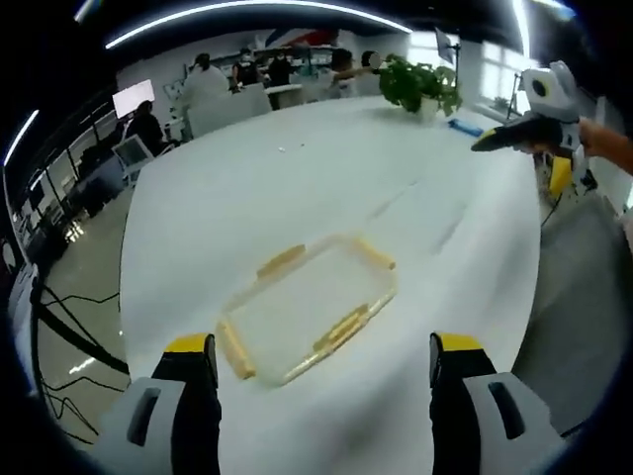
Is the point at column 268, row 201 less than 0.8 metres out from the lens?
Yes
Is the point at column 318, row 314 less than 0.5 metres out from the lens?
Yes
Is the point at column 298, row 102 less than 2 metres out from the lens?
No
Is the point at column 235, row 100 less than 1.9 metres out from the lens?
Yes
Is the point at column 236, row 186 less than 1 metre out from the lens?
Yes
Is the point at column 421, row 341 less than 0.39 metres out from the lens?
Yes
